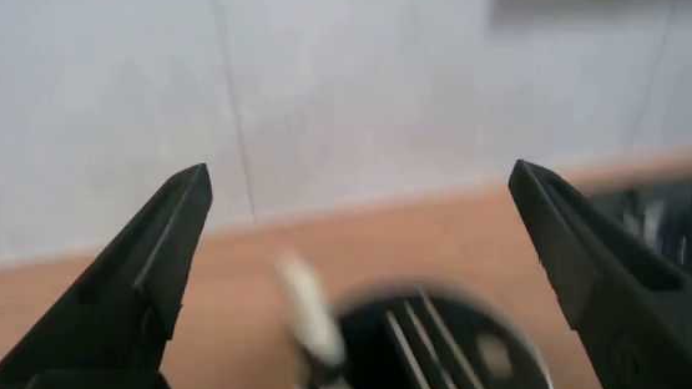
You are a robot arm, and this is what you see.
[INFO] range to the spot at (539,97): 32.4 inches
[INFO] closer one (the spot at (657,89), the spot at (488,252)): the spot at (488,252)
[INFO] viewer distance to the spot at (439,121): 30.9 inches
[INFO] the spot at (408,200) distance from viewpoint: 33.6 inches
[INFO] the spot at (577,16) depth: 29.5 inches
